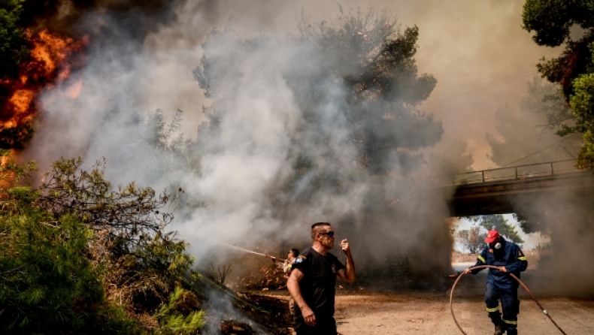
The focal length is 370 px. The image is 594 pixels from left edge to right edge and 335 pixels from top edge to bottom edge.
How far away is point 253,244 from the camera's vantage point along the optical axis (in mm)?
15875

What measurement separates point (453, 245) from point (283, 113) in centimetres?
2145

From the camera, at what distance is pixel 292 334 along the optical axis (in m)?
6.34

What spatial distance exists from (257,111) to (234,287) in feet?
25.9

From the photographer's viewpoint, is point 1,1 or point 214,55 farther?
point 214,55

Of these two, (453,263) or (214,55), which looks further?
(453,263)

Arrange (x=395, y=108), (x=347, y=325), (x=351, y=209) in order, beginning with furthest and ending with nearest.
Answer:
1. (x=395, y=108)
2. (x=351, y=209)
3. (x=347, y=325)

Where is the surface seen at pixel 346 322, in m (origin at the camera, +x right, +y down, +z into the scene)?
(1.11, 3.49, 8.24)

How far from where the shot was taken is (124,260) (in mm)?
5164

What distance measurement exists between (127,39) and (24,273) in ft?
29.2

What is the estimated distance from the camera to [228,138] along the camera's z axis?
43.5 feet

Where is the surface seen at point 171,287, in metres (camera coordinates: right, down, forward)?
(-1.86, 1.78, 5.45)

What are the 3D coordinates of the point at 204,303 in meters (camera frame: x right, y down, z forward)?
(-1.49, 2.19, 5.88)

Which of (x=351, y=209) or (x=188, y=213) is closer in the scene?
(x=188, y=213)

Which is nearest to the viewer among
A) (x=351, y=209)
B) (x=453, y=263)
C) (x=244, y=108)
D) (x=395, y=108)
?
(x=244, y=108)

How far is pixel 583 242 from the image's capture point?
20.4 metres

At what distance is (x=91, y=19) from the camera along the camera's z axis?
376 inches

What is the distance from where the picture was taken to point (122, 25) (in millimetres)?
10086

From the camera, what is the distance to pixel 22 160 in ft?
29.3

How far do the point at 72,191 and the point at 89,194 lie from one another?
228 mm

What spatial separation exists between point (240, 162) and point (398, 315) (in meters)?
7.00

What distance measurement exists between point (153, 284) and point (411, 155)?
21538 mm

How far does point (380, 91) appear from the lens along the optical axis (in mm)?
21641
